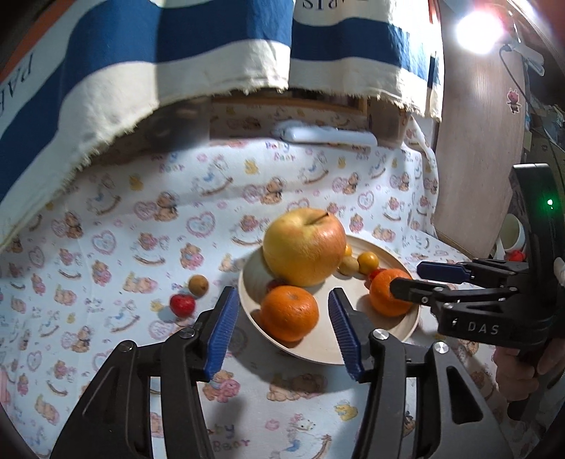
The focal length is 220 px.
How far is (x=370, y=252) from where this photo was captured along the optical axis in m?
0.252

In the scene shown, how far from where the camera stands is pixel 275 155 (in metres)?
0.244

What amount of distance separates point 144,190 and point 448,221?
53.0 centimetres

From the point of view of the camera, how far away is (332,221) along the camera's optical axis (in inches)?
8.37

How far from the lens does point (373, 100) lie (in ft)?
1.008

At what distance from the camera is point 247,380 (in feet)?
0.477

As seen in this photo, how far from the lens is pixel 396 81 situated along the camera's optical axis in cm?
18.9

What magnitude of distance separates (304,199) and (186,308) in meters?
0.204

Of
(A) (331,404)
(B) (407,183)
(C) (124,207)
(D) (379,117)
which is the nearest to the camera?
(A) (331,404)

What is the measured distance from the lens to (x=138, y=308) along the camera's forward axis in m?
0.193

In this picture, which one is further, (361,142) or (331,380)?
(361,142)

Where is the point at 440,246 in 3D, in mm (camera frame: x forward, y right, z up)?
(356, 326, -23)

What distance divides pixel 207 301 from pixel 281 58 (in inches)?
10.03

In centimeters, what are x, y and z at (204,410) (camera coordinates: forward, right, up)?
(11.7, -5.8, -13.3)

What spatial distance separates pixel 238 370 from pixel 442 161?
19.58 inches

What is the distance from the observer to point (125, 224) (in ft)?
0.668

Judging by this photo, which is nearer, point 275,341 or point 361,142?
point 275,341

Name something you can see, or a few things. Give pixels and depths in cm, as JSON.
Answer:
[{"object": "red fruit", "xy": [182, 305], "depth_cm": 18.5}]
